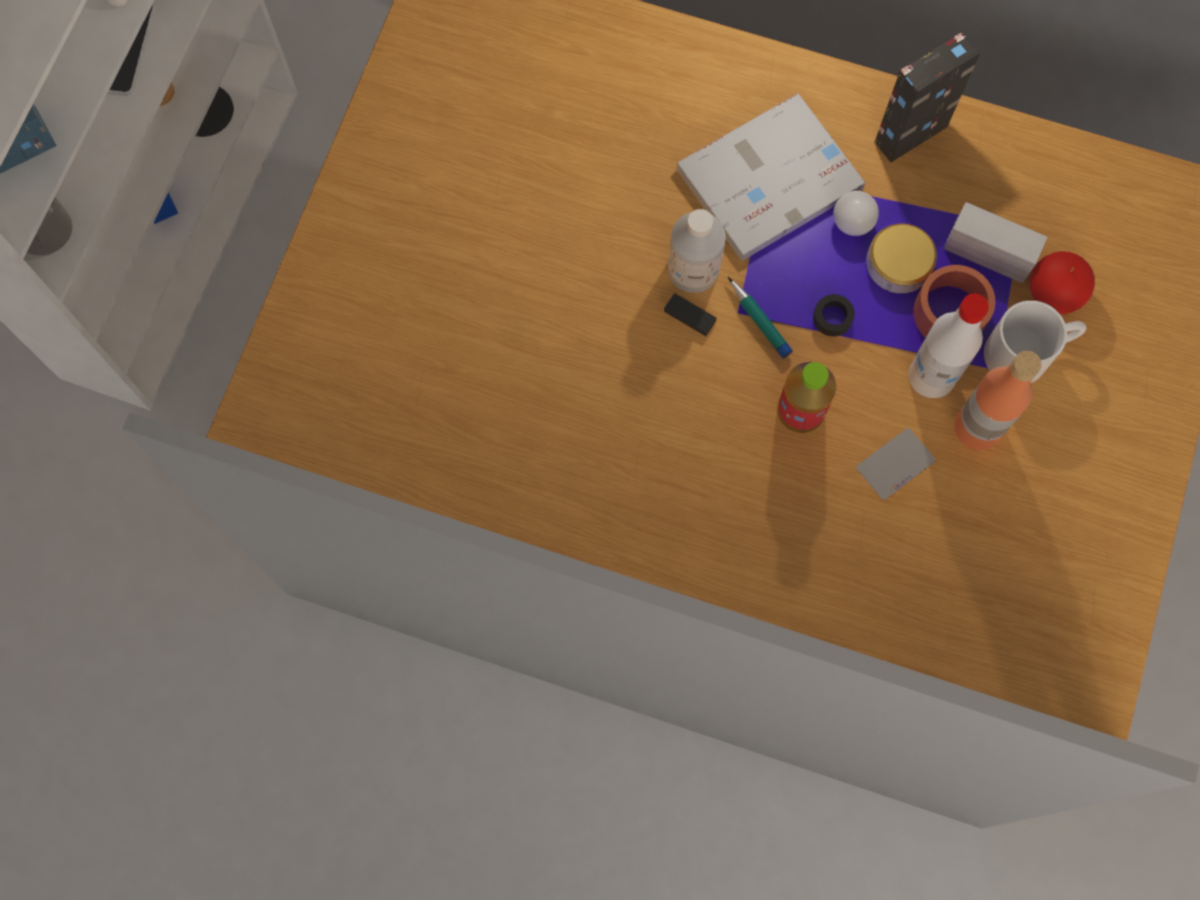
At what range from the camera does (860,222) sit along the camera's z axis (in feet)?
6.333

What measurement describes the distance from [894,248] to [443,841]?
1.186 meters

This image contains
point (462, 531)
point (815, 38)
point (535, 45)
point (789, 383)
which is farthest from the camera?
point (815, 38)

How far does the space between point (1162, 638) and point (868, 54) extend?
107.0 centimetres

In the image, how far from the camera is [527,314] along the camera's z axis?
1948 mm

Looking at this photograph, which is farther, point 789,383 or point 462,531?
point 789,383

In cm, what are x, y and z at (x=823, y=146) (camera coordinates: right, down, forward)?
(29.2, -39.6, 199.2)

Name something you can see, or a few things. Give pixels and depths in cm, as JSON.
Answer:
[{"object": "marker", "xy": [762, 321], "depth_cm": 192.4}, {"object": "mug", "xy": [1030, 334], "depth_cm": 193.2}]

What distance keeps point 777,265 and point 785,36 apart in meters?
0.624

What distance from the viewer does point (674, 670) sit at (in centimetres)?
197.1

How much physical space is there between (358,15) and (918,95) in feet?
4.511

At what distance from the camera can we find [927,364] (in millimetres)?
1832

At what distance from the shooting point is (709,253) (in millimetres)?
1857

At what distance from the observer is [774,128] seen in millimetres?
2000

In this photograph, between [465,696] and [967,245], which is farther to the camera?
[465,696]

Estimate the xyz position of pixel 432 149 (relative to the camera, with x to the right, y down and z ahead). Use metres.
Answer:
(-0.221, -0.397, 2.016)

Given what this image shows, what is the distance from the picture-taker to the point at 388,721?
8.156 feet

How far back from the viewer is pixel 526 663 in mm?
2375
